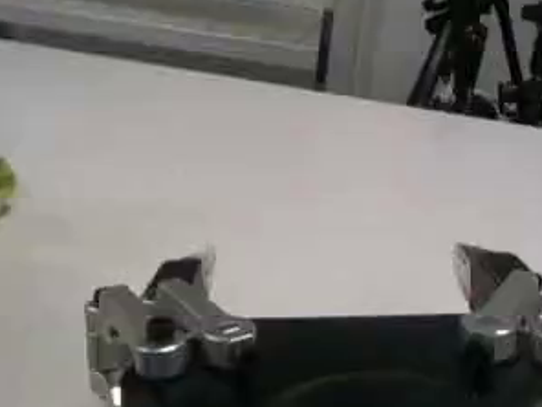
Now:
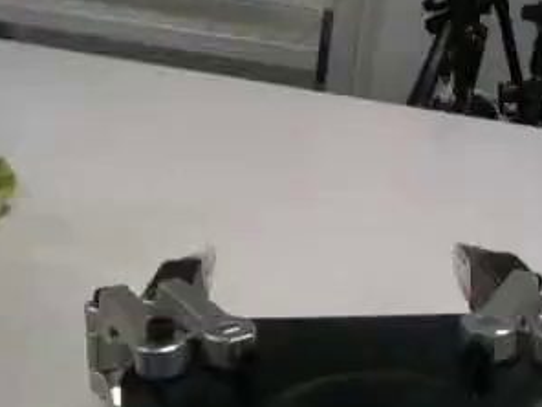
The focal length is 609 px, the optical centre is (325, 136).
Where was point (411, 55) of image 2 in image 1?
[411, 55]
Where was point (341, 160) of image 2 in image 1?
[343, 161]
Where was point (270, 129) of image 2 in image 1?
[271, 130]
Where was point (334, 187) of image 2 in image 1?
[335, 189]
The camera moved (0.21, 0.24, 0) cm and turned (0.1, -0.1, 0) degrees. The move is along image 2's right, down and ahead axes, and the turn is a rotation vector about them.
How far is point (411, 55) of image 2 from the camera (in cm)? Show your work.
In image 1: (411, 55)
Lens distortion: small
Without the rotation = (411, 55) rotated by (-0.1, 0.1, 0) degrees = (412, 56)
Disparity in x = 412 - 411 = 1 px, too small to triangulate
Depth by eye ≈ 156.2 cm
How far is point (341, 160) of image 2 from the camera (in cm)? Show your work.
In image 1: (343, 161)
Lens distortion: small
Without the rotation = (343, 161) rotated by (-0.1, 0.1, 0) degrees = (344, 162)
Disparity in x = 344 - 341 = 3 px, too small to triangulate
Depth by eye ≈ 60.7 cm
